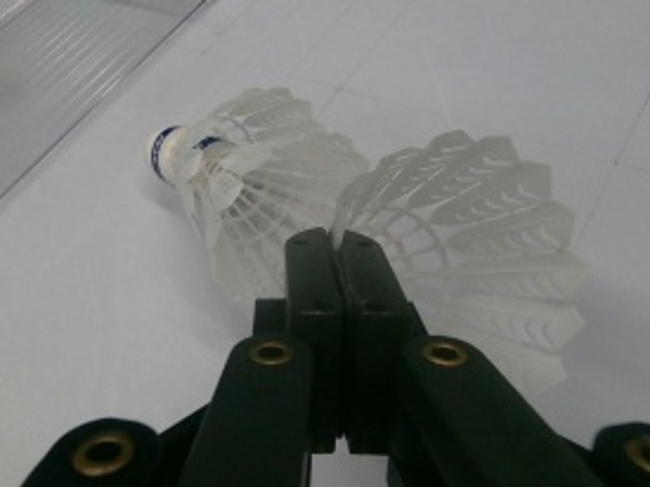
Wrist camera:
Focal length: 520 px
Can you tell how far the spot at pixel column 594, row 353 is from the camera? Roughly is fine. 16 cm
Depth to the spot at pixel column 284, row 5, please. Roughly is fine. 30 cm
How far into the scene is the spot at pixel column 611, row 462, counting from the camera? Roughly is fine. 6 cm
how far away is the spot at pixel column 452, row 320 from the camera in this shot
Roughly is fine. 14 cm
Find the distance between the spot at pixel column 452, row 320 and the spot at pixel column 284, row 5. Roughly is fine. 23 cm
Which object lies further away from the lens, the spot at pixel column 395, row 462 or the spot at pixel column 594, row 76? The spot at pixel column 594, row 76
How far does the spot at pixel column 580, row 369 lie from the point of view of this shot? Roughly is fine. 16 cm
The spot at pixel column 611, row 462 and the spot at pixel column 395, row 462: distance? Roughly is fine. 3 cm
